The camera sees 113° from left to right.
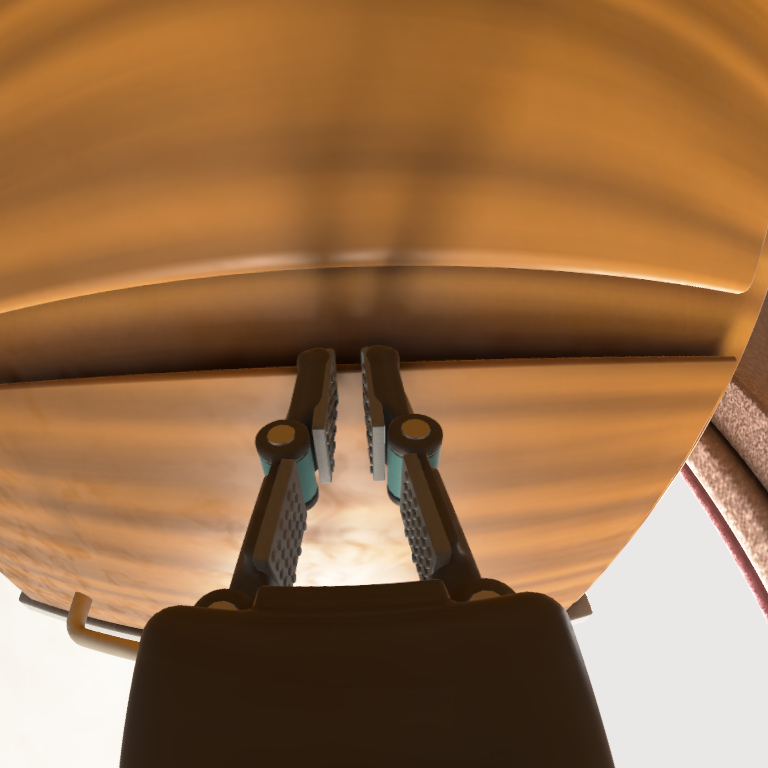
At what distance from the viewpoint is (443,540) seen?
75 millimetres

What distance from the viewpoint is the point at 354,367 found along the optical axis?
15.3 cm

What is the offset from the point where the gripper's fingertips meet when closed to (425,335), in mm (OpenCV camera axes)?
(30, -26, 29)

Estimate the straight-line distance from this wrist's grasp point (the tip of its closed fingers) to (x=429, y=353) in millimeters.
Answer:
50

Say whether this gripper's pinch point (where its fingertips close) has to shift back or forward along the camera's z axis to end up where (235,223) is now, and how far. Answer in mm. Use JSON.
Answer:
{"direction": "back", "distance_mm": 26}

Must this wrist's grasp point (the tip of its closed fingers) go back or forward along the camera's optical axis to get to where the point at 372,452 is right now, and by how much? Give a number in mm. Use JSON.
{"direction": "back", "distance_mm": 23}

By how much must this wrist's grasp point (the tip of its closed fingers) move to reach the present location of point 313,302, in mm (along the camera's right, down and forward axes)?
(-16, -37, 16)

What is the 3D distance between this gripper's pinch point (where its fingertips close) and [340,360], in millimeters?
37

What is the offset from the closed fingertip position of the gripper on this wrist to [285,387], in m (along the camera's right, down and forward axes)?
(-0.028, -0.003, 0.018)

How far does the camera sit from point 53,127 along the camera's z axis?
0.077 m

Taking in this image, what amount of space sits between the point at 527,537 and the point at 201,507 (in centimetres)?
21.1

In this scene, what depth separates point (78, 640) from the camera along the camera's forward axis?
17.6 centimetres

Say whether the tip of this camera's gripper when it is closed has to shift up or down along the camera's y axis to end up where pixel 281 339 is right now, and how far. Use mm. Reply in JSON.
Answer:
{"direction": "up", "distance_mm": 24}

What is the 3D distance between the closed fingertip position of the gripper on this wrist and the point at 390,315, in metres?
0.042

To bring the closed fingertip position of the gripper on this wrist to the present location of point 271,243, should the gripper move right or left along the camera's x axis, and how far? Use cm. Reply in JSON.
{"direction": "left", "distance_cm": 2.4}

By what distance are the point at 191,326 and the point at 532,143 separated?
0.489 feet

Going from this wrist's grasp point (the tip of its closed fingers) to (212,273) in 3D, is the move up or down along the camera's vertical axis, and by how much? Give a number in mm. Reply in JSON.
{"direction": "up", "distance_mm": 43}

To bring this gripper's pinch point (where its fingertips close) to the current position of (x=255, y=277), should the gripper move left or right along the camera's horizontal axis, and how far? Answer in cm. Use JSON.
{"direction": "left", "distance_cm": 3.8}

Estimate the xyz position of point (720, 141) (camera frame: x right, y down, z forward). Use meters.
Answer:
(0.138, -0.099, 0.093)

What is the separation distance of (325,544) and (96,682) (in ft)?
3.042
